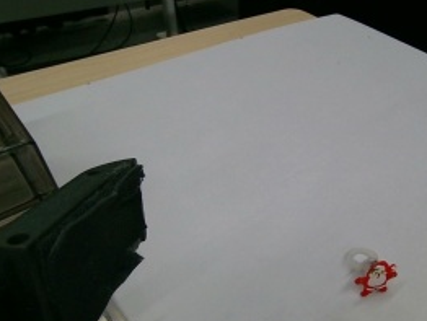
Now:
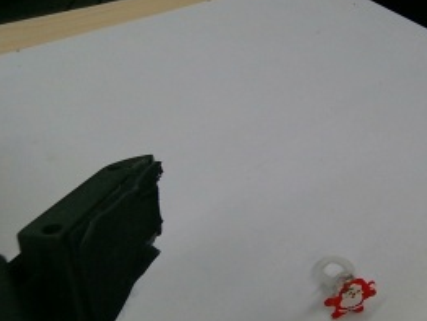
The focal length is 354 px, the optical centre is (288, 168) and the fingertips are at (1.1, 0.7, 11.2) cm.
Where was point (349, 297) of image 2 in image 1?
[375, 277]
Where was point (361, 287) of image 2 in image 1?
[384, 268]
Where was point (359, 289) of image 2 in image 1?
[383, 270]
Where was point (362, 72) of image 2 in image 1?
[378, 97]
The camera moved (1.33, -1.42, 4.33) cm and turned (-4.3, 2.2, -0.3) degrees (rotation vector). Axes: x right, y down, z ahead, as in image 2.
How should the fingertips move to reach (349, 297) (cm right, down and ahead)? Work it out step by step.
Match in image 1: (375, 277)
Lens distortion: small
With the camera's turn undone = (375, 277) rotated by (4.3, -2.2, 0.3) degrees = (359, 248)
Disparity in y = 248 - 297 = -49 px
Pixels from centre = 248 - 168 = 80 px
Depth = (focal length * move down - pixels from centre * move ahead) / disparity = (354 * (-1.42) - 80 * 4.33) / (-49) = (-502.68 - 346.4) / (-49) = -849.08 / (-49) = 17.3 cm
Right of the camera = (x - centre x) * depth / focal length = (349 - 288) * 17.3 / 354 = 3.0 cm
Down from the camera = (y - centre y) * depth / focal length = (297 - 168) * 17.3 / 354 = 6.3 cm
From the fingertips = (right, down, depth) - fingertips = (3.0, 6.3, 17.3) - (1.1, 0.7, 11.2) = (1.9, 5.6, 6.1) cm
Between the fingers? no
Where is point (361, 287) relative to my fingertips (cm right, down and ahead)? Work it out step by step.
Match in image 1: (384, 268)
Lens distortion: small
With the camera's turn undone = (384, 268) rotated by (4.3, -2.2, 0.3) degrees = (368, 240)
Disparity in y = 240 - 287 = -47 px
Pixels from centre = 240 - 168 = 72 px
Depth = (focal length * move down - pixels from centre * move ahead) / disparity = (354 * (-1.42) - 72 * 4.33) / (-47) = (-502.68 - 311.76) / (-47) = -814.44 / (-47) = 17.3 cm
Right of the camera = (x - centre x) * depth / focal length = (361 - 288) * 17.3 / 354 = 3.6 cm
Down from the camera = (y - centre y) * depth / focal length = (287 - 168) * 17.3 / 354 = 5.8 cm
From the fingertips = (right, down, depth) - fingertips = (3.6, 5.8, 17.3) - (1.1, 0.7, 11.2) = (2.5, 5.1, 6.1) cm
Between the fingers? no
